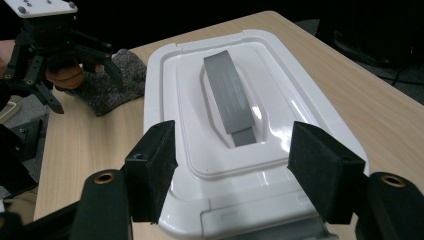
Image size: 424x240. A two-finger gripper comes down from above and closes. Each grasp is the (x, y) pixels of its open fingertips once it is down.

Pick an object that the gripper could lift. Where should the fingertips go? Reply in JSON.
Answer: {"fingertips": [[201, 108], [251, 96]]}

